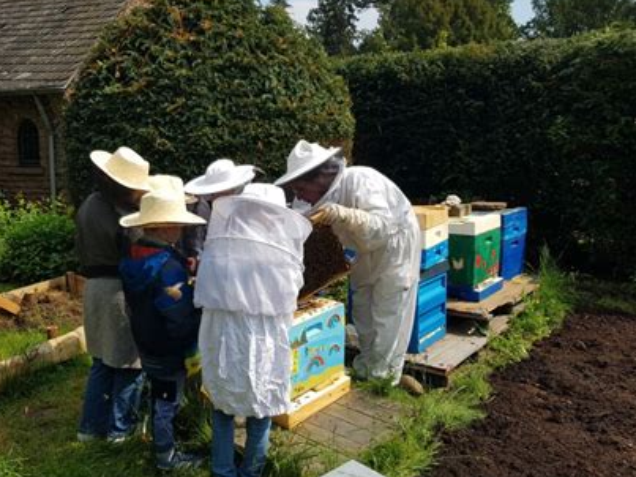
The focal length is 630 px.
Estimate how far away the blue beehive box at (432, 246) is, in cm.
482.6
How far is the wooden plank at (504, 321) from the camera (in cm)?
570.3
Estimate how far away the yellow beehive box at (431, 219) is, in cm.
476.6
